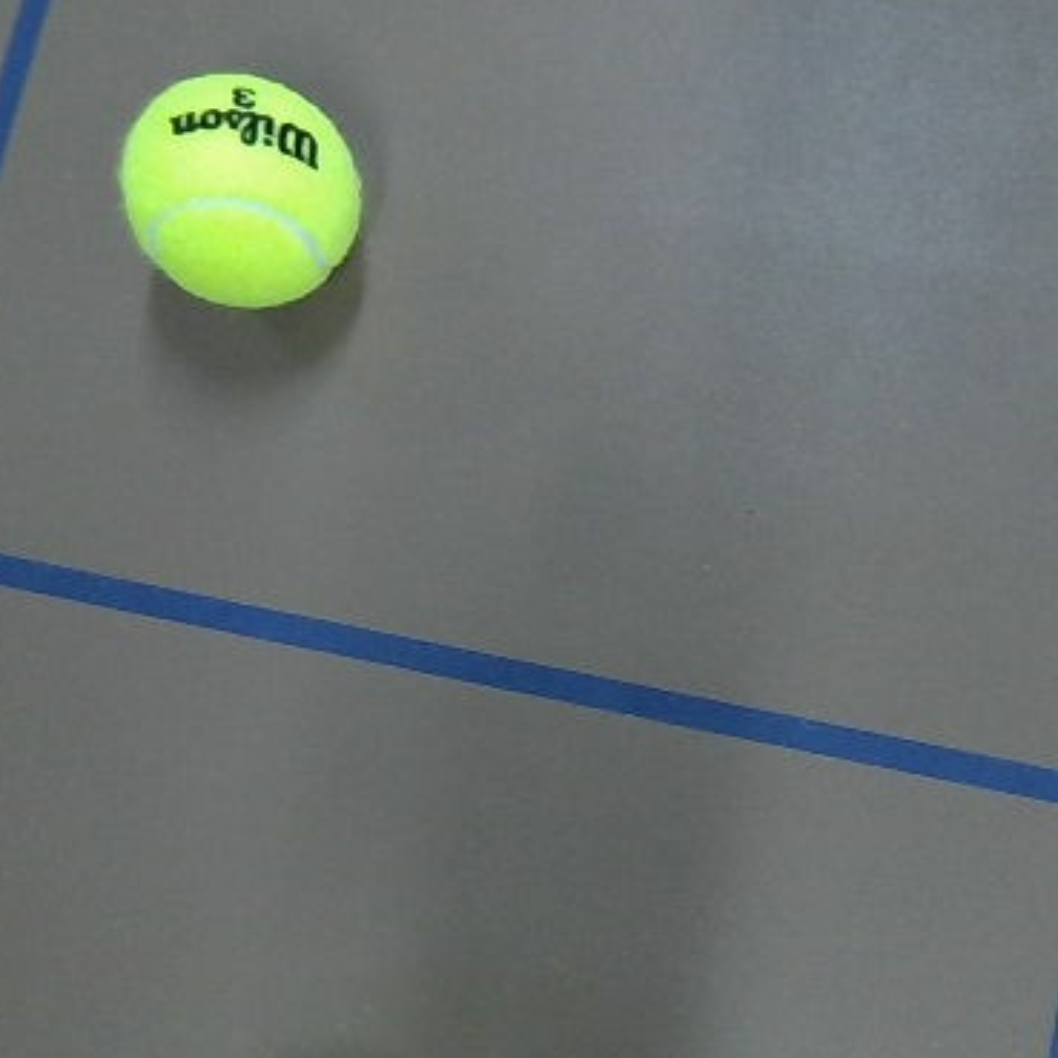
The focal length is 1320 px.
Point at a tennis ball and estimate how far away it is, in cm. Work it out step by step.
Pixel: (236, 173)
Edge pixels: (161, 267), (319, 109)
Apparent size = √((319 - 161)² + (267 - 109)²) = 223 px
Physical size ≈ 6.6 cm
Depth = focal length × physical size / apparent size = 1320 × 6.6 / 223 = 39.1 cm
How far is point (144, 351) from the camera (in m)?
0.436
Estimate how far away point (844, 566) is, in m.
0.417
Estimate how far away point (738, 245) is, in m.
0.432
